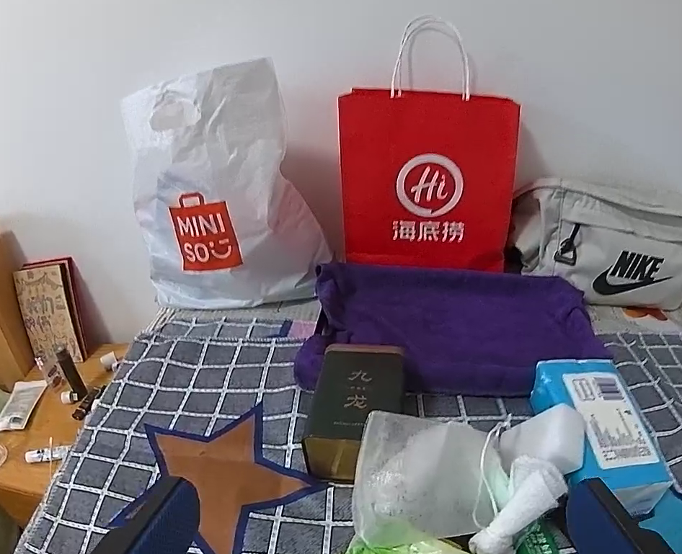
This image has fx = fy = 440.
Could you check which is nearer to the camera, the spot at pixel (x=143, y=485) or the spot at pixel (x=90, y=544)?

Should be the spot at pixel (x=90, y=544).

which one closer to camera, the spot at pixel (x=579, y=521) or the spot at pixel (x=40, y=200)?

The spot at pixel (x=579, y=521), I think.

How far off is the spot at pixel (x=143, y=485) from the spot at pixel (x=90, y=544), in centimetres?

My estimate is 8.1 cm.

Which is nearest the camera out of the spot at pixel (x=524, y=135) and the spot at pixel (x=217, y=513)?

The spot at pixel (x=217, y=513).

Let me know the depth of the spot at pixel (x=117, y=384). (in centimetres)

46.8 cm.

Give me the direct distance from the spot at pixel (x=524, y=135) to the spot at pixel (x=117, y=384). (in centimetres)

Around 66.5 cm, point to point.

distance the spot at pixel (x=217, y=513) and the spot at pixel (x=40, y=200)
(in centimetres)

My estimate is 72.4 cm.

